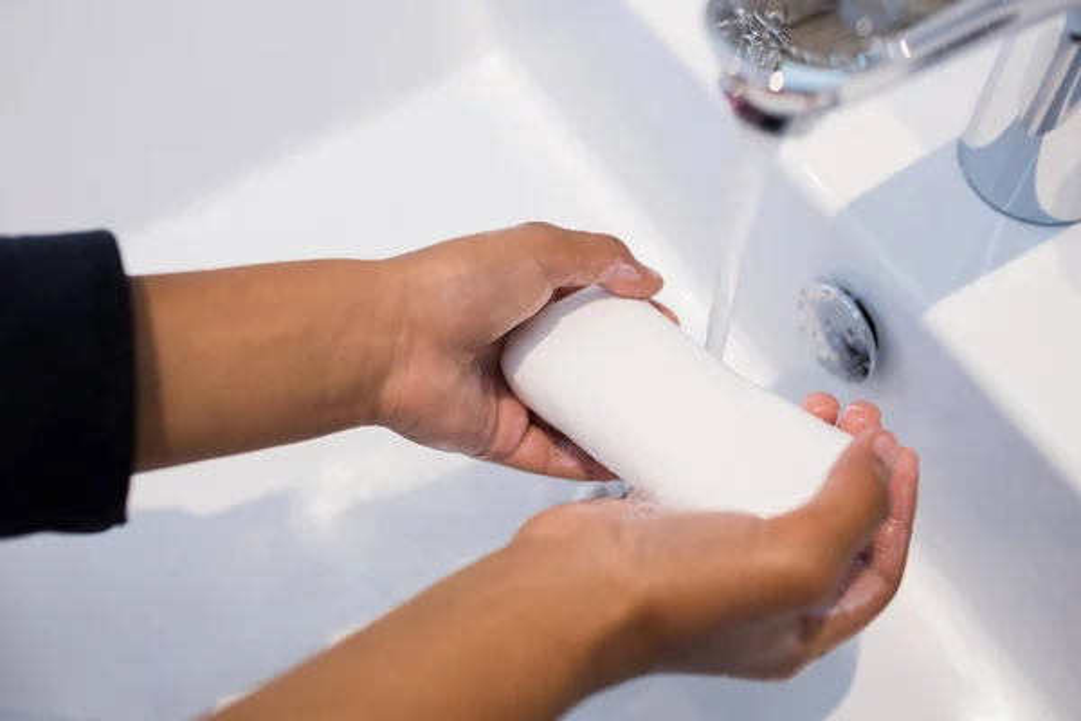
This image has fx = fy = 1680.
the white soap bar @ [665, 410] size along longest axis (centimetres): 8.6
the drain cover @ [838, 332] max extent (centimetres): 3.1
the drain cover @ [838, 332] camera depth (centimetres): 47.7
